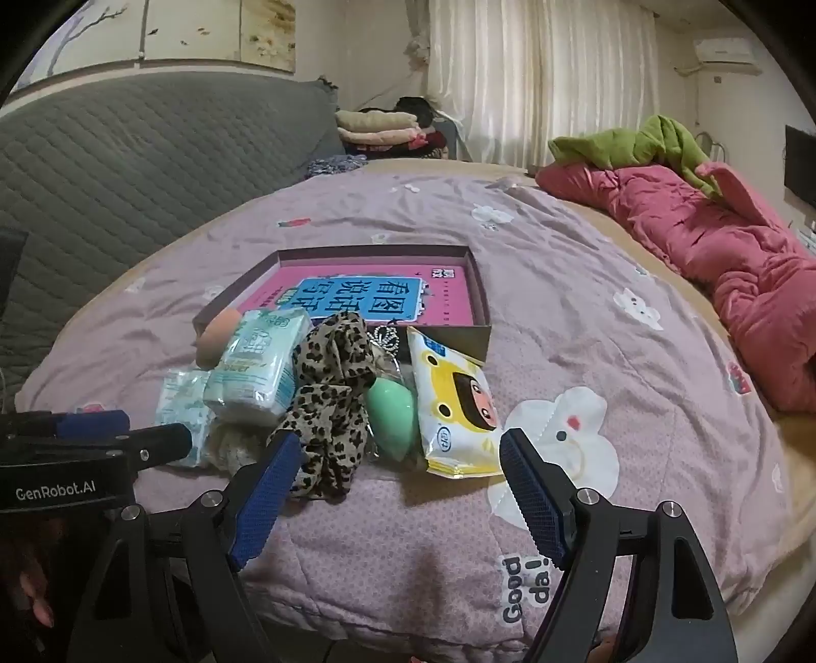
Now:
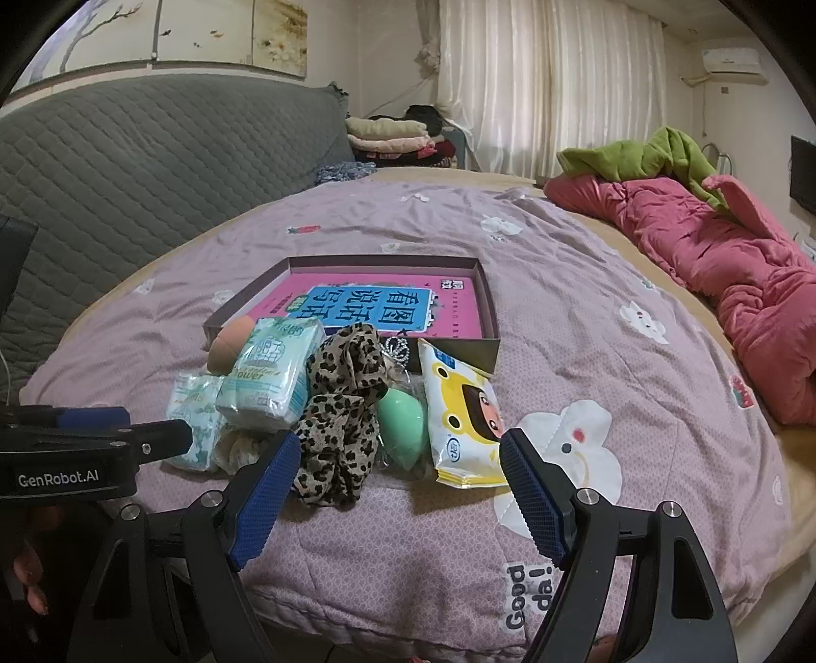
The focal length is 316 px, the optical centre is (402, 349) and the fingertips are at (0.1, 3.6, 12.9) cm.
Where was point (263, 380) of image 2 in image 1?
[249, 372]
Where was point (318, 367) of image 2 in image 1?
[304, 358]
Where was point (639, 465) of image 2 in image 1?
[636, 453]
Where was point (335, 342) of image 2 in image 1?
[321, 332]
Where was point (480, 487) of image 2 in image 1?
[473, 477]
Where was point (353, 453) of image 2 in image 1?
[342, 444]
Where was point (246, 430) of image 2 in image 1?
[234, 424]
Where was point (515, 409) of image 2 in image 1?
[508, 397]
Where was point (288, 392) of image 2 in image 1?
[274, 383]
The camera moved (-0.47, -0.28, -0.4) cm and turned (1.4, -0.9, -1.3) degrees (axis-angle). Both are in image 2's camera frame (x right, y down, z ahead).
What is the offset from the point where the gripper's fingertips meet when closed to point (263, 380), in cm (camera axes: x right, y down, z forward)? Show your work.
Match in image 1: (249, 372)
Lens distortion: small
Corrected for the turn = (249, 372) rotated by (-1.4, 0.9, 1.3) degrees = (254, 376)
Disparity in x = 254 - 263 = -9 px, too small to triangulate
Depth ~ 17.2 cm
Right of the camera ~ -8.2 cm
Down from the camera ~ 1.8 cm
Offset = (right, down, depth) - fingertips = (-8.2, 1.8, 17.2) - (0.1, 3.6, 12.9) = (-8.3, -1.8, 4.3) cm
Would closing now pinch that exact spot? no
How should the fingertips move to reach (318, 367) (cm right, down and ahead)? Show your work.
Match in image 1: (304, 358)
Lens distortion: small
Corrected for the turn = (304, 358) rotated by (-1.4, 0.9, 1.3) degrees = (309, 364)
Disparity in x = 309 - 318 = -9 px, too small to triangulate
Depth ~ 18.2 cm
Right of the camera ~ -5.0 cm
Down from the camera ~ 1.1 cm
Offset = (right, down, depth) - fingertips = (-5.0, 1.1, 18.2) - (0.1, 3.6, 12.9) = (-5.1, -2.5, 5.3) cm
Would closing now pinch that exact spot? no
